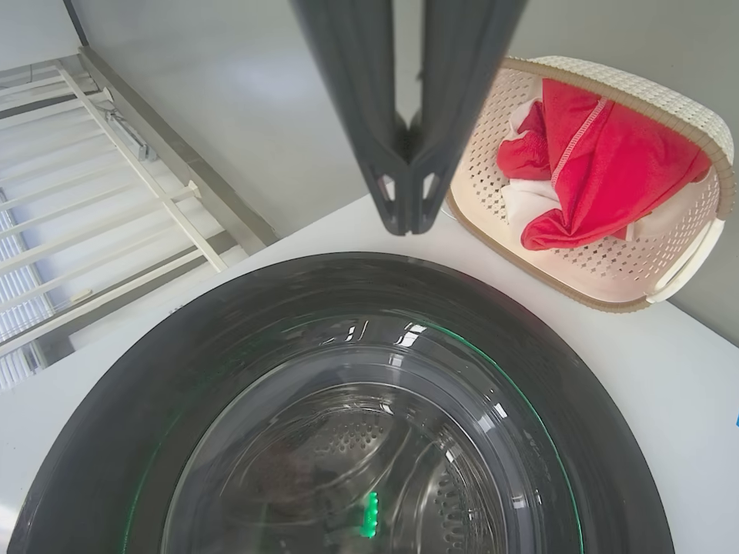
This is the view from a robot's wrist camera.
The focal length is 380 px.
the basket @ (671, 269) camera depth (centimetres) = 35.0
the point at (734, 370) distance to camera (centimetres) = 40.8
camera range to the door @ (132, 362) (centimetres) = 34.3
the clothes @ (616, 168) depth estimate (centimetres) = 34.7
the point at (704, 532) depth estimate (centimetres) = 30.6
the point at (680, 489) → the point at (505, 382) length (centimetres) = 19.7
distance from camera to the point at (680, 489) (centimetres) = 32.8
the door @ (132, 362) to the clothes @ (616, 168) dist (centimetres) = 48.9
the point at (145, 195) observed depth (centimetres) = 187.1
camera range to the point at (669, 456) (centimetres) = 34.6
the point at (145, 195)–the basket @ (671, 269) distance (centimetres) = 209.4
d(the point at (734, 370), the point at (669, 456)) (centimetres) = 17.3
